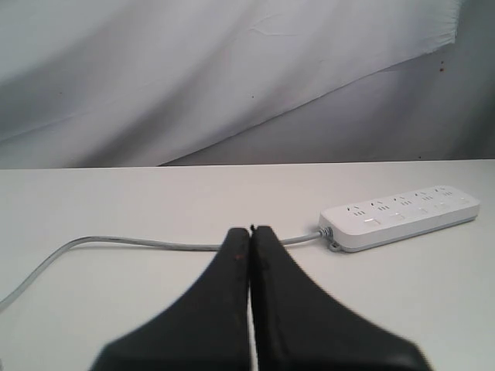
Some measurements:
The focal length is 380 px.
How far is the power strip @ [402, 218] from where the fingertips are? [inches]
17.7 inches
